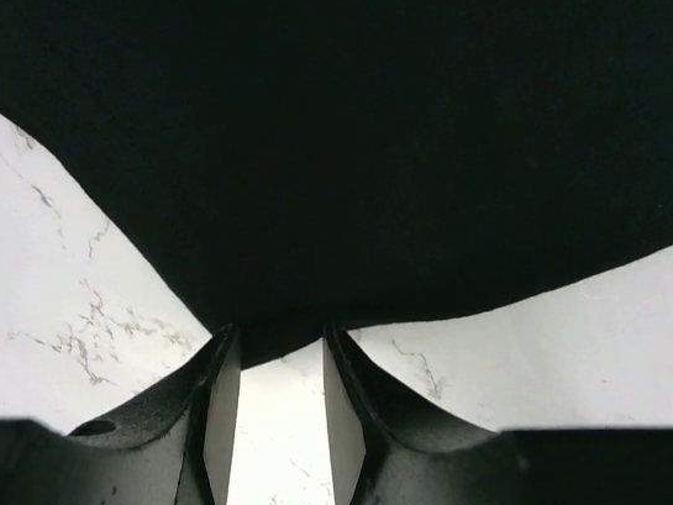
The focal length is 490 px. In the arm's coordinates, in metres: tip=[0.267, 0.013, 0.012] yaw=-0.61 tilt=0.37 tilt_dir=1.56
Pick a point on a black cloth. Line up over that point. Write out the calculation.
Black cloth: at (356, 150)
Where the gripper would land: (282, 326)
Offset right in the picture ≈ 0.019 m
Offset up in the picture ≈ 0.060 m
Picture right, in the arm's axes = (cos(yaw), sin(yaw)) = (cos(-0.61), sin(-0.61)) = (0.820, -0.573)
Picture up, in the arm's axes = (-sin(yaw), cos(yaw)) = (0.573, 0.820)
Move = offset right · picture right + offset up · picture up = 0.019 · (0.820, -0.573) + 0.060 · (0.573, 0.820) = (0.050, 0.038) m
Target = tip + move = (0.267, 0.013) + (0.050, 0.038) = (0.317, 0.051) m
Distance to move = √(0.050² + 0.038²) = 0.063 m
Lined up to begin with (within 0.02 m)? 0.063 ≥ 0.02, so no
